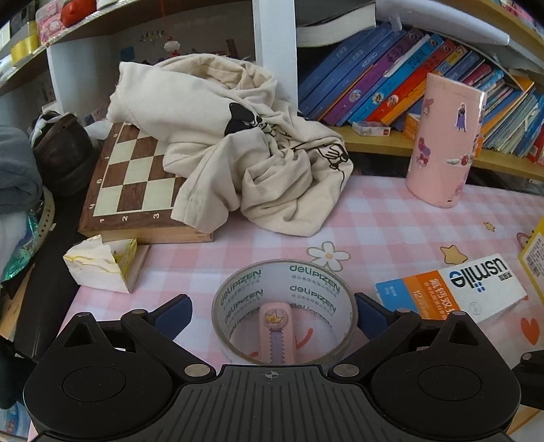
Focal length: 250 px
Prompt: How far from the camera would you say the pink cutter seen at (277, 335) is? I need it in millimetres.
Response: 160 mm

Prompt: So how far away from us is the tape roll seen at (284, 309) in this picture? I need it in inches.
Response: 6.9 in

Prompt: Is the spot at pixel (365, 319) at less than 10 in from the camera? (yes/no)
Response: Yes

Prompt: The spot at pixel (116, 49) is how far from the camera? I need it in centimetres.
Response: 41.7 cm

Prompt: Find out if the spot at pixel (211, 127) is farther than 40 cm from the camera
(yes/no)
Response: No

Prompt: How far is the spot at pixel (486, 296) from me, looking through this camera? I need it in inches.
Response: 5.4 in

